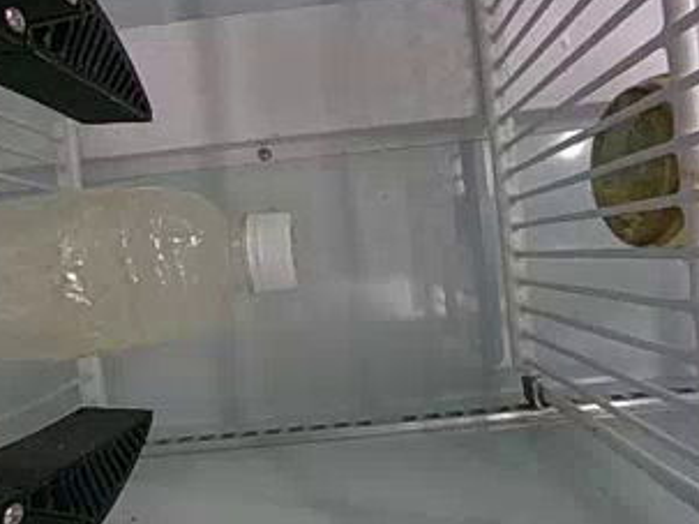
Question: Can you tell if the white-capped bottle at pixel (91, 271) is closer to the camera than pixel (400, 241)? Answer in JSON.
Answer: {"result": true}

